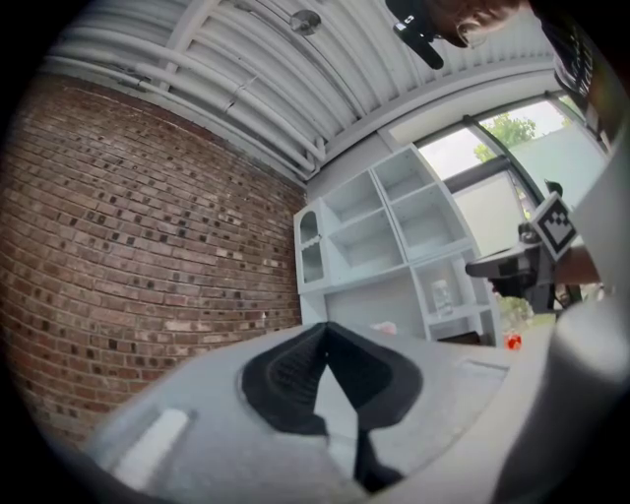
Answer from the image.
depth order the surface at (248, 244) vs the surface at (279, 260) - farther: surface at (279, 260)
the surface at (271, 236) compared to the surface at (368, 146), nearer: surface at (271, 236)
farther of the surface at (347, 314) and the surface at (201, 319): surface at (347, 314)
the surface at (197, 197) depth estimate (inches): 28.4
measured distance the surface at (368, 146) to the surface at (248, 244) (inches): 56.5
